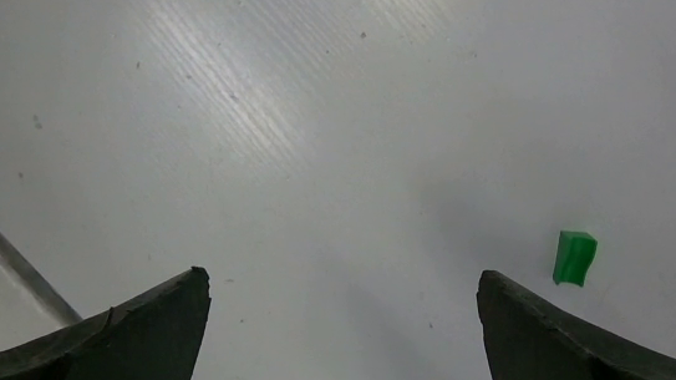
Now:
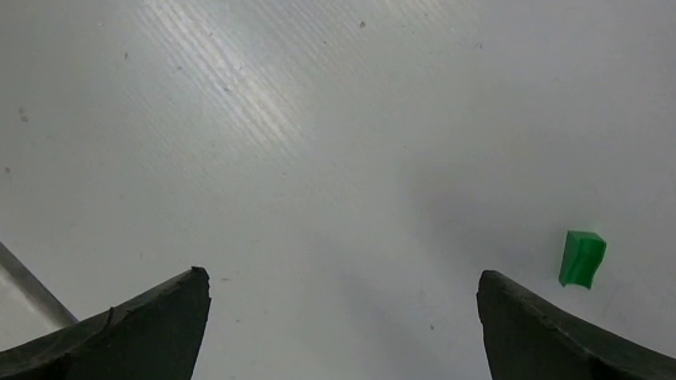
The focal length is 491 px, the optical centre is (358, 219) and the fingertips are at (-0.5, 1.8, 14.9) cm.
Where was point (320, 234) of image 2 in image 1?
[322, 236]
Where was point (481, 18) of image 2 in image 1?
[476, 29]
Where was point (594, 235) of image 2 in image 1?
[586, 234]
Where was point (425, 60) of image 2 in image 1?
[423, 68]
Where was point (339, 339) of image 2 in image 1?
[340, 340]
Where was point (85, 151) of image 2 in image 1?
[96, 156]
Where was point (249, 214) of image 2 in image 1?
[253, 217]
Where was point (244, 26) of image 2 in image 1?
[251, 37]
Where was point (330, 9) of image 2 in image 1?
[332, 20]
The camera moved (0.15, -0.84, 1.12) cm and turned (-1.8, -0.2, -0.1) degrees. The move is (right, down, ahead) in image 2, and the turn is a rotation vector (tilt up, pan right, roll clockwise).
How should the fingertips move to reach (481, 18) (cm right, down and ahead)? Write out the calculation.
Match in image 1: (476, 29)
Lens distortion: small
With the camera's turn undone = (476, 29) rotated by (1.8, 0.2, 0.1) degrees = (480, 11)
Disparity in y = 11 - 18 = -7 px, too small to triangulate
Depth ≈ 25.7 cm
Right of the camera = (x - centre x) × depth / focal length = (481 - 358) × 25.7 / 491 = 6.4 cm
Down from the camera = (y - centre y) × depth / focal length = (18 - 219) × 25.7 / 491 = -10.5 cm
From the fingertips = (right, down, depth) - fingertips = (6.4, -10.5, 25.7) - (-0.5, 1.8, 14.9) = (6.9, -12.3, 10.8) cm
Would the fingertips close on that exact spot? no
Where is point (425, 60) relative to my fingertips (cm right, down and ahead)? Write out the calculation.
Match in image 1: (423, 68)
Lens distortion: small
With the camera's turn undone = (423, 68) rotated by (1.8, 0.2, 0.1) degrees = (426, 51)
Disparity in y = 51 - 60 = -9 px, too small to triangulate
Depth ≈ 26.6 cm
Right of the camera = (x - centre x) × depth / focal length = (425 - 358) × 26.6 / 491 = 3.6 cm
Down from the camera = (y - centre y) × depth / focal length = (60 - 219) × 26.6 / 491 = -8.6 cm
From the fingertips = (right, down, depth) - fingertips = (3.6, -8.6, 26.6) - (-0.5, 1.8, 14.9) = (4.1, -10.4, 11.7) cm
Would the fingertips close on that exact spot? no
